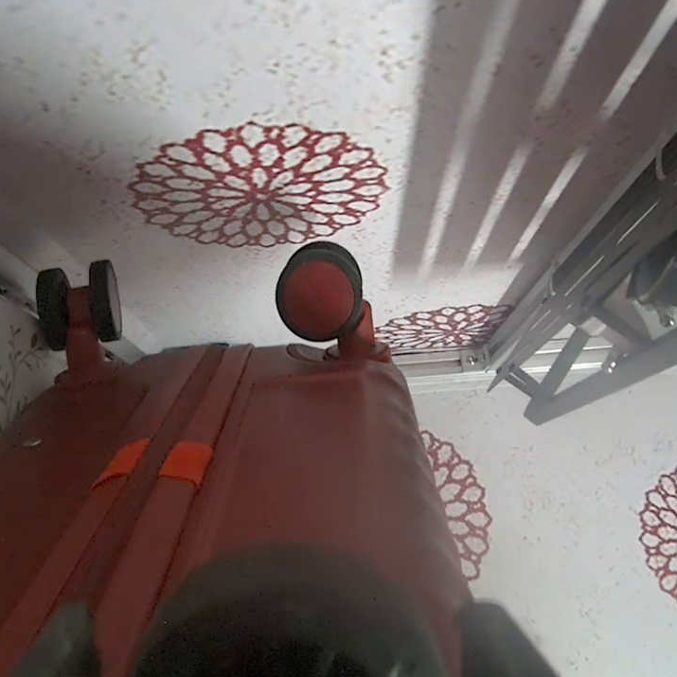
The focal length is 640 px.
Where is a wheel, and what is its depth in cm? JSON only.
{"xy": [102, 283], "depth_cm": 39.5}
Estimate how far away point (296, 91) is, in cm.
30.0
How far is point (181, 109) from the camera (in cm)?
30.9
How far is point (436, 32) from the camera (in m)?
0.26
